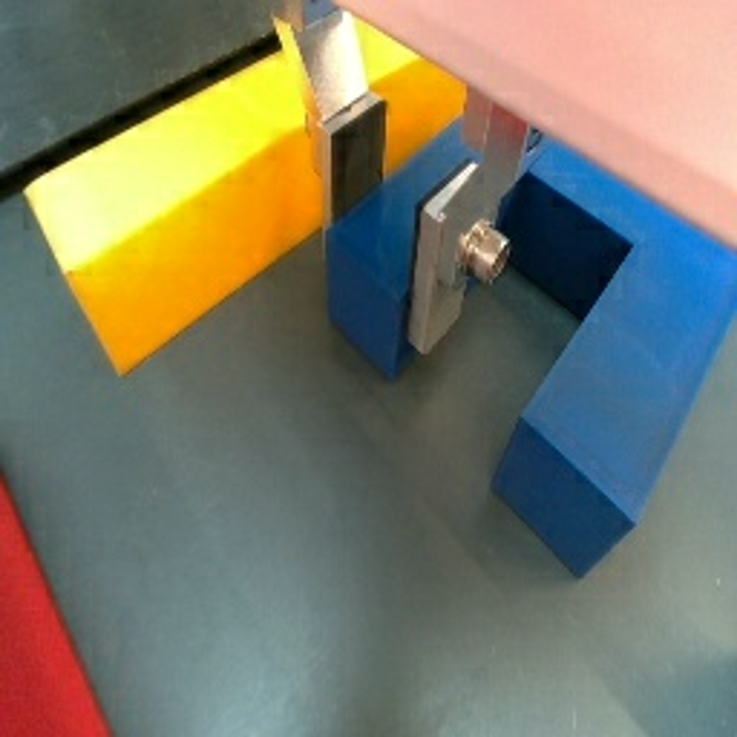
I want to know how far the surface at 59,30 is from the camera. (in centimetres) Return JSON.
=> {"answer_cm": 19.2}
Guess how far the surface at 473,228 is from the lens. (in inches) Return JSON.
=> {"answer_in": 4.4}
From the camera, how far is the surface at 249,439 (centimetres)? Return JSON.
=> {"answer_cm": 14.1}
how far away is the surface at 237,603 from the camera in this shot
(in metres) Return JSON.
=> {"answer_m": 0.119}
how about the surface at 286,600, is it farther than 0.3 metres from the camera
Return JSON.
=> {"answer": false}
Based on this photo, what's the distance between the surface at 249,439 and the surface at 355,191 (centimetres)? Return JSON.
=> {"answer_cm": 6.6}
